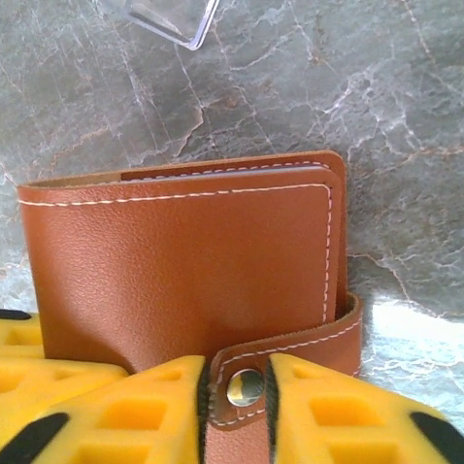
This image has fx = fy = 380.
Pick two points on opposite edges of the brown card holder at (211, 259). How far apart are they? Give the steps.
True size ≈ 8.3 cm
Edges: (42, 333), (356, 297)
Size in pixels = √((356 − 42)² + (333 − 297)²) = 316 px
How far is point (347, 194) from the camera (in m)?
0.10
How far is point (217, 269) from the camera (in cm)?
8.8
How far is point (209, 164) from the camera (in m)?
0.09
